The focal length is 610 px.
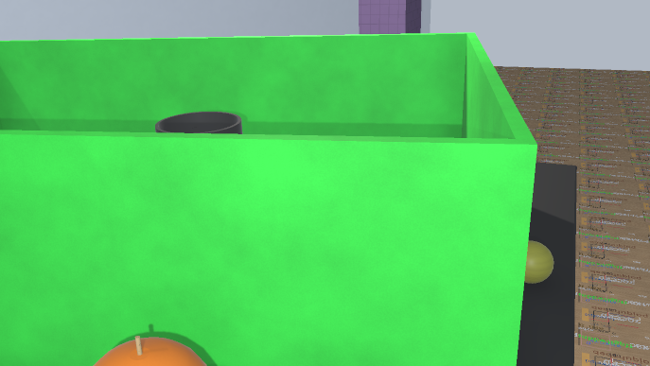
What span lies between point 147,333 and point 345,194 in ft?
0.51

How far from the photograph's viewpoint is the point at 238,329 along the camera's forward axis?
0.36 m

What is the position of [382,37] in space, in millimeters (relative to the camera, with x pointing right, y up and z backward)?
(62, 159, -669)

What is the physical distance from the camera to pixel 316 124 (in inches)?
28.17

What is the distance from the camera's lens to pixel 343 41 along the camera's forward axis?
0.68 metres

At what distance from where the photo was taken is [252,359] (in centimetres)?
36.3

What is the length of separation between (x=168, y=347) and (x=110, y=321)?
69 mm

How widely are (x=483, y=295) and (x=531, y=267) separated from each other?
0.594 feet

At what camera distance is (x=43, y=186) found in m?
0.34

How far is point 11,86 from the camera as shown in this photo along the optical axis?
2.487 ft

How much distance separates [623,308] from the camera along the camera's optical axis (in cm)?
160.7

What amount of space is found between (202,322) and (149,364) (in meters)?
0.06

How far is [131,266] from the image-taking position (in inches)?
13.90

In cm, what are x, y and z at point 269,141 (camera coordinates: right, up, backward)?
(-2.9, 2.1, -31.2)

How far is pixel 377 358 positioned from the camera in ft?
1.15

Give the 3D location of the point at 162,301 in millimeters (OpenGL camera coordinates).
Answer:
(-96, -70, -358)
